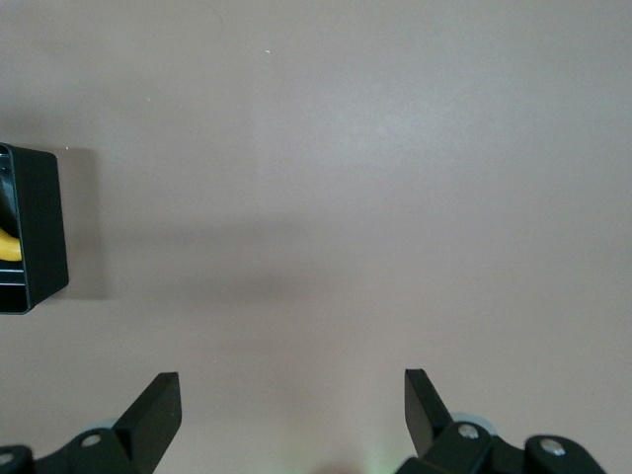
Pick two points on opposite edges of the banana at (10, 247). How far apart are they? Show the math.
Physical size ≈ 4.1 cm
Edges: (10, 235), (10, 261)
Size in pixels = 261 − 235 = 26 px
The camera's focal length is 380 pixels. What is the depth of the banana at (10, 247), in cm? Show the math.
Distance from the camera = focal length × physical size ÷ size in pixels = 380 × 4.1 ÷ 26 = 59.9 cm
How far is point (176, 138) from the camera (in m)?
0.598
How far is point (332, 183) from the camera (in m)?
0.605
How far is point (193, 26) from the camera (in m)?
0.567
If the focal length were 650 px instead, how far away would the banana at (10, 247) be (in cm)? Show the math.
Distance from the camera = focal length × physical size ÷ size in pixels = 650 × 4.1 ÷ 26 = 102.5 cm
